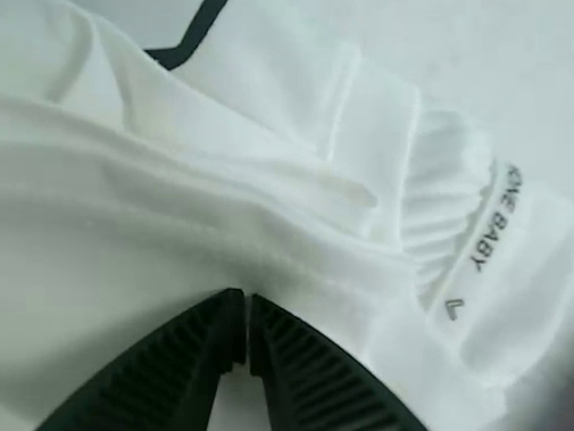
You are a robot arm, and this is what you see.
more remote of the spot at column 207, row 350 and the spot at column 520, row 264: the spot at column 520, row 264
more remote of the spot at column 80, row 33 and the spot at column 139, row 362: the spot at column 80, row 33
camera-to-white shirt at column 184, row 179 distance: 13 cm
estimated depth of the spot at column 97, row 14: 13 cm
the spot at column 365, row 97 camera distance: 14 cm
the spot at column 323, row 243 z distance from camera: 13 cm
